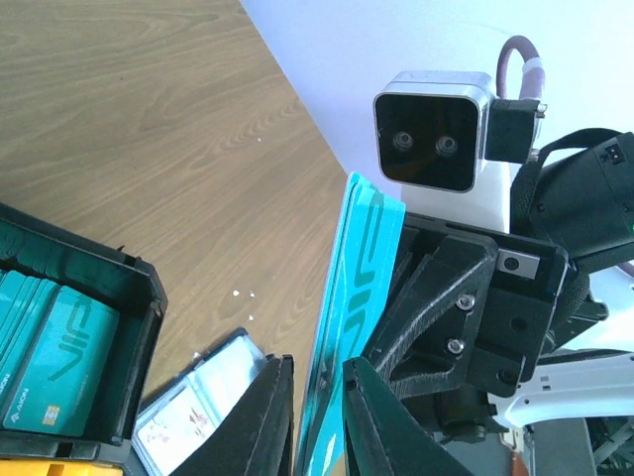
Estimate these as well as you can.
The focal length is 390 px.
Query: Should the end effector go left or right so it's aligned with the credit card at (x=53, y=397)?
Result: Left.
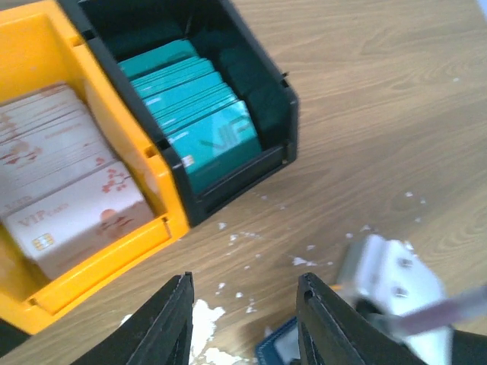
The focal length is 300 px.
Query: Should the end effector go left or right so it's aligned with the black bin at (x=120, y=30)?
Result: Left.
